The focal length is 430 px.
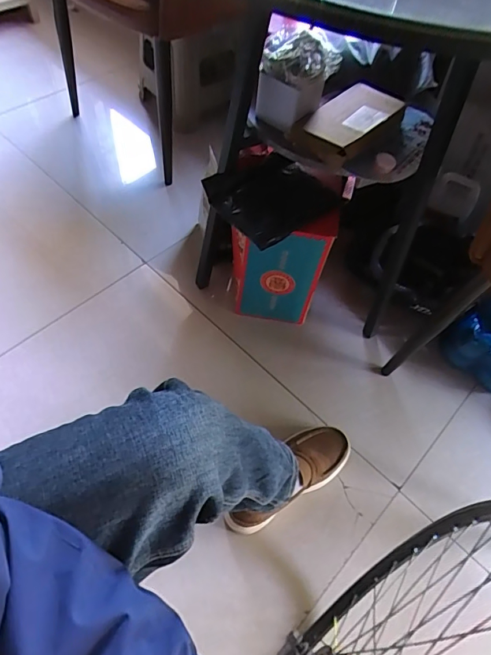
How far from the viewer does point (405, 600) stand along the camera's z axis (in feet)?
2.118

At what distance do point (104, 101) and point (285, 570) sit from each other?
1.583 metres

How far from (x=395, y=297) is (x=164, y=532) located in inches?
29.81

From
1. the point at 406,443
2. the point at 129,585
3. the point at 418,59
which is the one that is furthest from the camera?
the point at 406,443

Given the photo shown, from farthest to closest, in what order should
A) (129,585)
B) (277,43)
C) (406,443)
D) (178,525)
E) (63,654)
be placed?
(406,443) > (277,43) > (178,525) > (129,585) > (63,654)

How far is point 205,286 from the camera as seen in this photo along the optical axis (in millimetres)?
1043

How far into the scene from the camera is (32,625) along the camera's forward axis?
28.8 cm

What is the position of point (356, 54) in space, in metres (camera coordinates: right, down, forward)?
(0.188, -0.463, 0.736)

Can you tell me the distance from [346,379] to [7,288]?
2.707 ft

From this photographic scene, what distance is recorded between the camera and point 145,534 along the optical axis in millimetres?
357

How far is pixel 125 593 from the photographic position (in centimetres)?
32.2

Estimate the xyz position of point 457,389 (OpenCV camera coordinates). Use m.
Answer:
(0.464, 0.135, 0.951)

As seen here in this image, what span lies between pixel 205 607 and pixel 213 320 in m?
0.567

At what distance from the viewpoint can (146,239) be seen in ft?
4.605

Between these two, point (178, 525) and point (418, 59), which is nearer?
point (178, 525)

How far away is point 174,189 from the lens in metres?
1.195

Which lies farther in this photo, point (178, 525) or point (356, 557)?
point (356, 557)

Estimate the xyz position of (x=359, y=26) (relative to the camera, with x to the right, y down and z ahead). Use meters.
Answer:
(0.079, -0.210, 0.302)

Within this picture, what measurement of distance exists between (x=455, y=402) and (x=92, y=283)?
868mm

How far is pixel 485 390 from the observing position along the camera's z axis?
94.8cm

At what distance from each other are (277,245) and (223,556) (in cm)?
55.3

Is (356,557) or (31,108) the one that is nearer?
(356,557)

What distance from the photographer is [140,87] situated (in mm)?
1250
